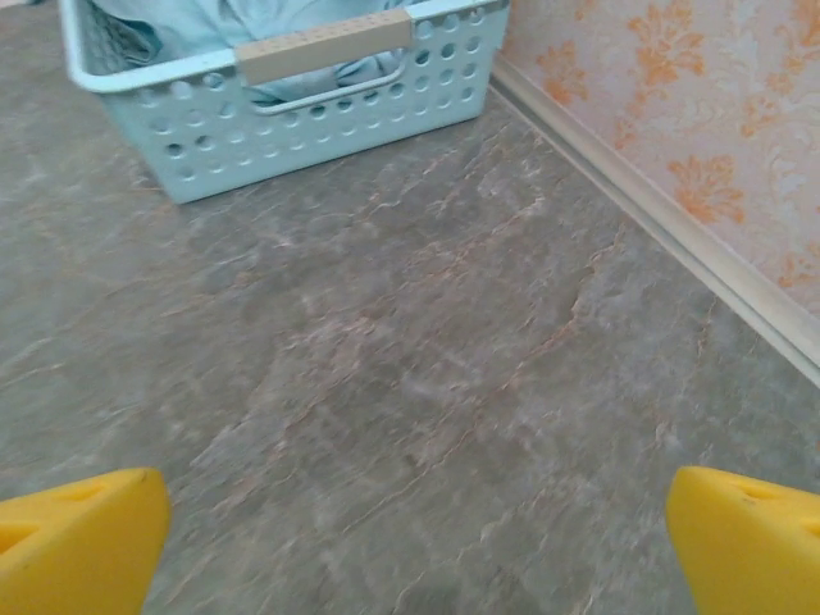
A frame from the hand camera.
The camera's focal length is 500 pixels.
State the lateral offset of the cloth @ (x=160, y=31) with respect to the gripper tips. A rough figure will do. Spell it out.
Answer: One hundred forty-eight millimetres to the left
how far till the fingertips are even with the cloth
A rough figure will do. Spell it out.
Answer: Two hundred fifty-nine millimetres
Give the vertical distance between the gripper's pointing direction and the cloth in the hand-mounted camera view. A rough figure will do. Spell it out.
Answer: Eighty-eight millimetres up
